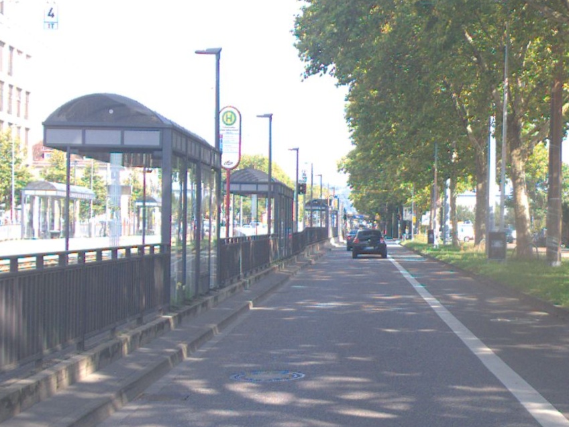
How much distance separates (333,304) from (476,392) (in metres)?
11.7

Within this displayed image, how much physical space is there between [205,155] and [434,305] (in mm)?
5142

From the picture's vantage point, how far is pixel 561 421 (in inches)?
328

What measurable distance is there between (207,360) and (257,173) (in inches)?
1043

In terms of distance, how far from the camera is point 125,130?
625 inches

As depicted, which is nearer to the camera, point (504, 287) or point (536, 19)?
point (504, 287)

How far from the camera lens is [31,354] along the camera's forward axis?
9175 millimetres

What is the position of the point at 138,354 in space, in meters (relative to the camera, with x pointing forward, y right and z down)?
(12.39, -1.63, 1.51)

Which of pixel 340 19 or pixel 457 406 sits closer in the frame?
pixel 457 406

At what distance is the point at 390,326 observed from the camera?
16.7 metres

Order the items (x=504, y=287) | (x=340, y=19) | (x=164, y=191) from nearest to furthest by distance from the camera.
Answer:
(x=164, y=191)
(x=504, y=287)
(x=340, y=19)

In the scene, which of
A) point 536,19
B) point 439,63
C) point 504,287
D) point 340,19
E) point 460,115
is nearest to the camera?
point 504,287

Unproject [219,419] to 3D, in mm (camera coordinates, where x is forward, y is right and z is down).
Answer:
(8930, -527, 1609)

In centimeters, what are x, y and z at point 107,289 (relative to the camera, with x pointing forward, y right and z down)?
(1184, -189, 78)

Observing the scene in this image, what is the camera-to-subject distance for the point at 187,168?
56.5ft

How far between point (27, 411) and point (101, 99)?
8.13 m

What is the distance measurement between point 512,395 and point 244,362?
158 inches

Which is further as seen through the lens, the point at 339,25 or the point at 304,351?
the point at 339,25

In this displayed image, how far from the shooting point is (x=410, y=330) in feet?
52.4

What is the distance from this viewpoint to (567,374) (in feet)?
35.7

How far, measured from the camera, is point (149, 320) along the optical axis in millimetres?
14414

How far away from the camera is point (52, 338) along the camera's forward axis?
9785 mm

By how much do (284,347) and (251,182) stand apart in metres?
22.5
